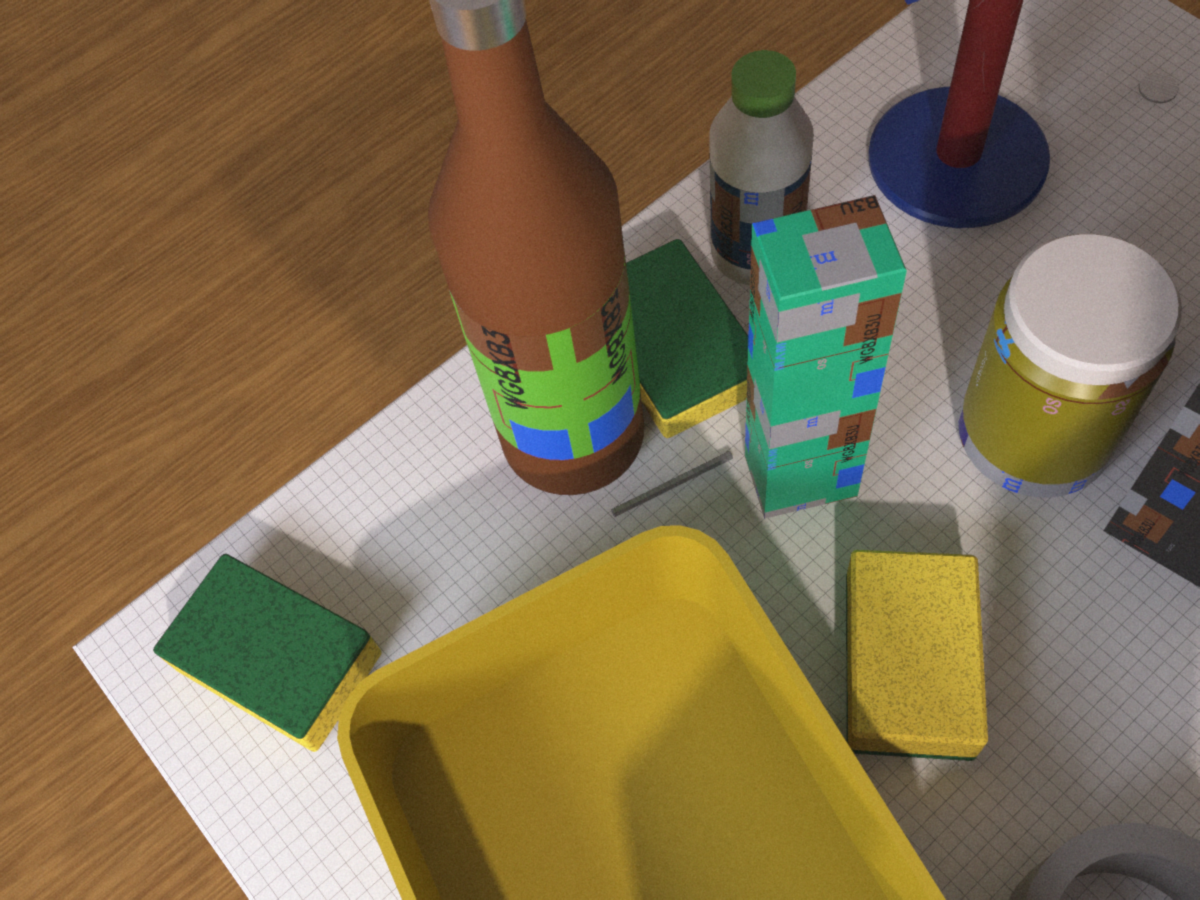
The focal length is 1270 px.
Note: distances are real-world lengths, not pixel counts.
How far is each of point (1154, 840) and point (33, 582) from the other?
4.314 ft

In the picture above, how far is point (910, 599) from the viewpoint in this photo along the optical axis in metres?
0.575

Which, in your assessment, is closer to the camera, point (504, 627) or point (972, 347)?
point (504, 627)

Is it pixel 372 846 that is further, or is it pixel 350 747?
pixel 372 846

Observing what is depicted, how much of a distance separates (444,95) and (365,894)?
140.2cm

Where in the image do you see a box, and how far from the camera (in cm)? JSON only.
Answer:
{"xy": [817, 350], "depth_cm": 50.0}

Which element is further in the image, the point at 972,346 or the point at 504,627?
the point at 972,346

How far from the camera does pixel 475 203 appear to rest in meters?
0.466

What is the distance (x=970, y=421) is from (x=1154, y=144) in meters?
0.234

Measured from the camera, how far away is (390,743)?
57.8 cm

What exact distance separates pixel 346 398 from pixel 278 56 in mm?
601

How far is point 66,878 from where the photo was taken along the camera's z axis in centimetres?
131.7

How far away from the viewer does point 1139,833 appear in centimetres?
50.4

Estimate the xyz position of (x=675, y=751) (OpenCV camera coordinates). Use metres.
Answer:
(0.035, 0.138, 0.580)

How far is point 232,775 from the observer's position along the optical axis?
0.596 m

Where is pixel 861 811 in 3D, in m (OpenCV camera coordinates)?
(0.105, 0.145, 0.510)

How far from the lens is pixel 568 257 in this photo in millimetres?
481

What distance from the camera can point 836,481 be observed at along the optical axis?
61.2cm
